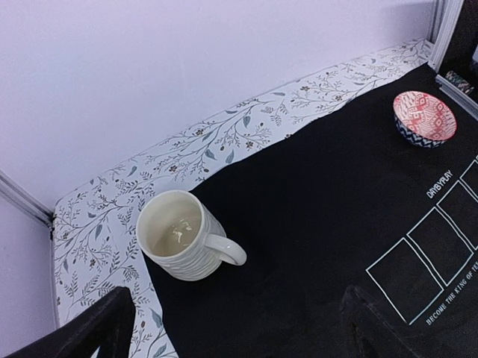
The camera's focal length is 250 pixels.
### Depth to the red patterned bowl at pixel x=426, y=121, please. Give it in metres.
0.367 m

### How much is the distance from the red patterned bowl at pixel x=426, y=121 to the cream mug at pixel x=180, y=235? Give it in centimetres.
46.0 cm

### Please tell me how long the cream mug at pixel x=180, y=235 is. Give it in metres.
0.120 m

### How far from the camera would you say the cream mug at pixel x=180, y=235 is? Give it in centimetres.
34.3 cm

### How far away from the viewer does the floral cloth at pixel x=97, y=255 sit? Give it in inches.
14.8 in

